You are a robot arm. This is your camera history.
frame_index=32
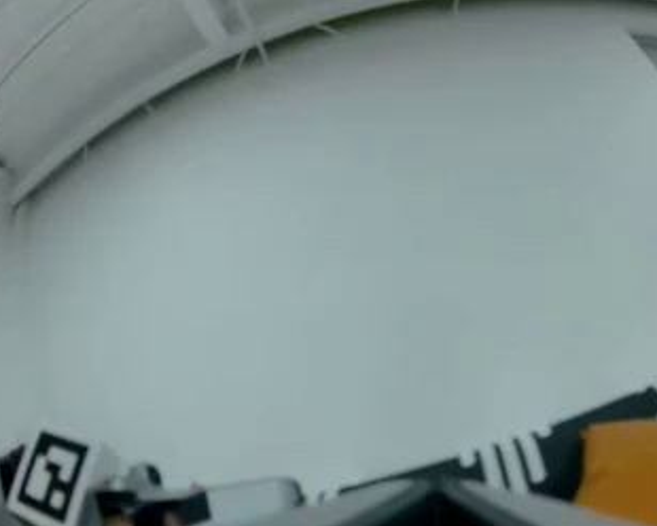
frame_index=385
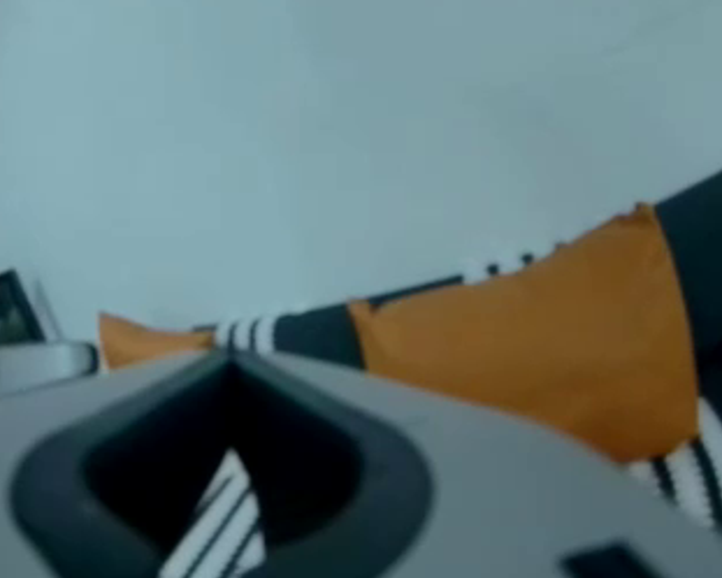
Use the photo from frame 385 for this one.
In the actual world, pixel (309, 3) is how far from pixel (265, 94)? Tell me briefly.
20.8 cm or so.
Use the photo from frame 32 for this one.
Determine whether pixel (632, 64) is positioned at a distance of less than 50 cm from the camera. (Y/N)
N
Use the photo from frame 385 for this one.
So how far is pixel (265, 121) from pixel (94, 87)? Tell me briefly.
Looks like 58.1 cm.
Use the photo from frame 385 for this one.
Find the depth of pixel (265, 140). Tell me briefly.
Somewhere near 68.6 cm.
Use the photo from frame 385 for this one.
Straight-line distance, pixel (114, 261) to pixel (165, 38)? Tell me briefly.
I'd say 72.4 cm.
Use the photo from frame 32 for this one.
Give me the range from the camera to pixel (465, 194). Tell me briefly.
Close to 109.2 cm.
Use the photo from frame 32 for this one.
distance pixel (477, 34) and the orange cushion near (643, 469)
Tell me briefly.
About 186.7 cm apart.
